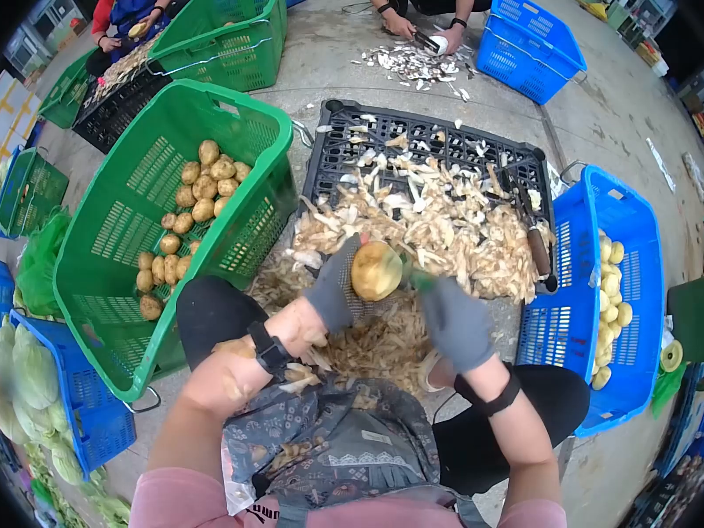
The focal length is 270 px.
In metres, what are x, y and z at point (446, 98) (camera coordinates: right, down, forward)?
(0.369, -0.655, 0.876)

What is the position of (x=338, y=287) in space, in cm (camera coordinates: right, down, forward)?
(-1.5, 2.6, 30.2)

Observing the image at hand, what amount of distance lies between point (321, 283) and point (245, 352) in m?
0.116

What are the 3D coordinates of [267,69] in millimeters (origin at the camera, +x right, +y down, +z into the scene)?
(-325, -738, 795)

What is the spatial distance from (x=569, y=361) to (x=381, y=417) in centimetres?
47.1

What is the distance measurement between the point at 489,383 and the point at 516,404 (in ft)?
0.167

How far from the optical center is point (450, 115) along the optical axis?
2.805 feet

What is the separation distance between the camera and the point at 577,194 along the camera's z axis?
482 millimetres

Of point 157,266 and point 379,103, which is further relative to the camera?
point 379,103

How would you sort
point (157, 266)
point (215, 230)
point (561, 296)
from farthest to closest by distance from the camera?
1. point (157, 266)
2. point (561, 296)
3. point (215, 230)

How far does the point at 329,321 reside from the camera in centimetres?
30.1

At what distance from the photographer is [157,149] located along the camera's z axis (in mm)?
582

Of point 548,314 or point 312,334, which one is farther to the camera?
point 548,314

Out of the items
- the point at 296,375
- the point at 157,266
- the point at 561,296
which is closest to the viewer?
the point at 296,375

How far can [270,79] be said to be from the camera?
843mm

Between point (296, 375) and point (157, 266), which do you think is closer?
point (296, 375)

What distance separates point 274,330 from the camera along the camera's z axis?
0.949ft

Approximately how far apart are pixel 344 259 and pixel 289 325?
0.097 meters

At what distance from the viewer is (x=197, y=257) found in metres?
0.375

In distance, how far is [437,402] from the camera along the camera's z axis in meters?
0.695

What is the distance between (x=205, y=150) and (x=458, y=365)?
32.85 inches

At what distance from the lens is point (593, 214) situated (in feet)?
1.410

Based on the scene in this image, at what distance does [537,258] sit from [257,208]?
581 millimetres
